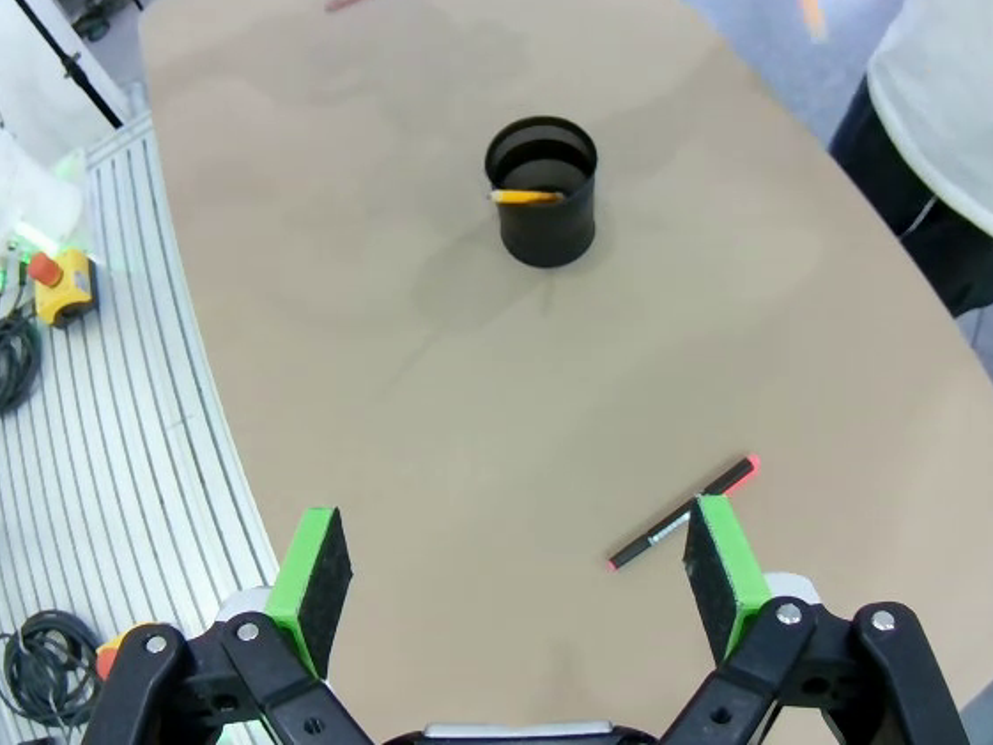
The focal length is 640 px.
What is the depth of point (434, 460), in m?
0.485
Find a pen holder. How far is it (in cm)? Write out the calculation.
Pixel: (538, 153)
Edges: (541, 117), (541, 266)
Size in pixels = 266 − 117 = 149 px
Actual size ≈ 12.1 cm
Distance from the camera = focal length × actual size ÷ size in pixels = 640 × 12.1 ÷ 149 = 52.0 cm
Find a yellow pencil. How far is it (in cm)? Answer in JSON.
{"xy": [508, 197], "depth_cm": 45.3}
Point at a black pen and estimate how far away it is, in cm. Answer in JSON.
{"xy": [744, 469], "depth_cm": 44.9}
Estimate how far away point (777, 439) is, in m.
0.461
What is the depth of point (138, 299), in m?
0.732
